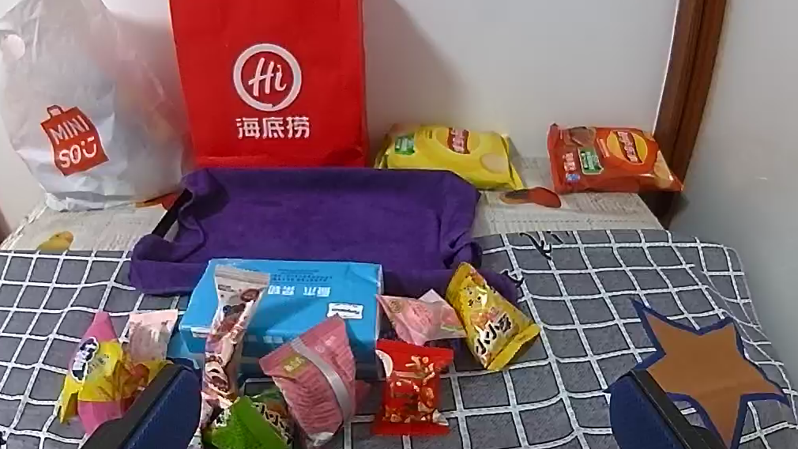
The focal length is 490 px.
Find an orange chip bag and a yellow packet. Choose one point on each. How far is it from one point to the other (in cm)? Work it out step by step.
Orange chip bag: at (613, 160), depth ≈ 63.1 cm
Yellow packet: at (487, 318), depth ≈ 38.0 cm
Gap in the image plane ≈ 28.0 cm
Depth gap = 63.1 − 38.0 = 25.1 cm
Total distance = √(gap in the image plane² + depth gap²) = √(28.0² + 25.1²) = 37.6 cm
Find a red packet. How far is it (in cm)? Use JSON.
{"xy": [412, 390], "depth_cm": 32.9}
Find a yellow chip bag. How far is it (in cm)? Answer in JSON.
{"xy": [447, 152], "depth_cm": 62.3}
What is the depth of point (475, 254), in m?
0.471
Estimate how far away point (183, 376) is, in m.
0.095
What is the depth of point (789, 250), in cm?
43.9
